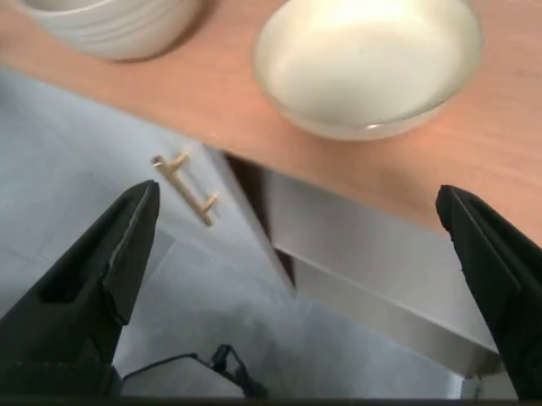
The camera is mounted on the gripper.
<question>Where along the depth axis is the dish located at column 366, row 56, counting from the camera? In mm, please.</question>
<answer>262 mm, roughly.</answer>
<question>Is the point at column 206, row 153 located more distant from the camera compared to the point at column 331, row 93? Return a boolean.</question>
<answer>True</answer>
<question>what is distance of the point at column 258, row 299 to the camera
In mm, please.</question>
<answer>I'd estimate 944 mm.</answer>
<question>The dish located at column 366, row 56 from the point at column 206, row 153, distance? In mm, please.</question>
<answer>Around 157 mm.</answer>
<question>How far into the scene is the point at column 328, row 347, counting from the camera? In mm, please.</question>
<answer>It's 854 mm away.</answer>
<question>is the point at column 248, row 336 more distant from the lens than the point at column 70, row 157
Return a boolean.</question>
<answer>True</answer>
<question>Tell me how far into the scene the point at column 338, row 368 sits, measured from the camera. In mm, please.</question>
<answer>The point at column 338, row 368 sits about 829 mm away.</answer>
